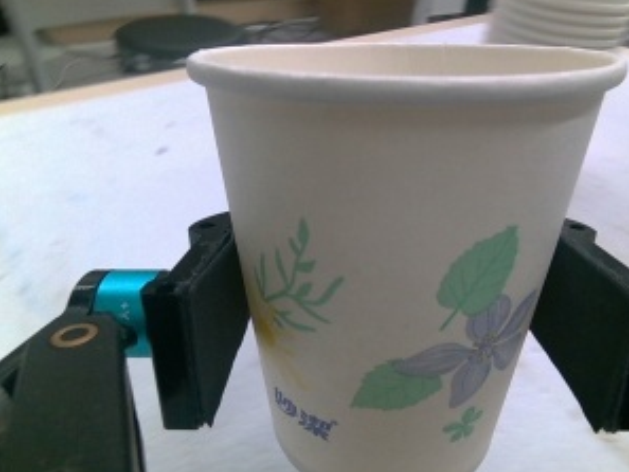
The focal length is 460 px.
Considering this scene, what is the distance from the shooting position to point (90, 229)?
0.220 m

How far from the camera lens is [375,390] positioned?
7.7 centimetres

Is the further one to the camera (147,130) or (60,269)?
(147,130)

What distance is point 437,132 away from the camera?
0.178 feet

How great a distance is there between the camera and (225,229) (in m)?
0.092

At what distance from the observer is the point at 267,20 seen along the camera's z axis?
2622 millimetres

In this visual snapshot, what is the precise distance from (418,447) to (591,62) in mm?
74

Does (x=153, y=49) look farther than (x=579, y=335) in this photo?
Yes

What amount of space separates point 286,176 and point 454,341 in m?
0.037

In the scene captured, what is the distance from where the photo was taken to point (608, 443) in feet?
0.477

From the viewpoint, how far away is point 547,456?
142mm

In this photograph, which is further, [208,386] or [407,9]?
[407,9]

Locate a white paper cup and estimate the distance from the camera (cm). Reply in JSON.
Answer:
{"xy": [394, 248], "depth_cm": 6.3}

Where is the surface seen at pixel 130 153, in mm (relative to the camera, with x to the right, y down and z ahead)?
(-107, -48, 276)

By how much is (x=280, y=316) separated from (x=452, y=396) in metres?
0.033

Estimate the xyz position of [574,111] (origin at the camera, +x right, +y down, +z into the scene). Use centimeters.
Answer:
(3.4, -1.6, 5.8)

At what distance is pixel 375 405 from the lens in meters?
0.078
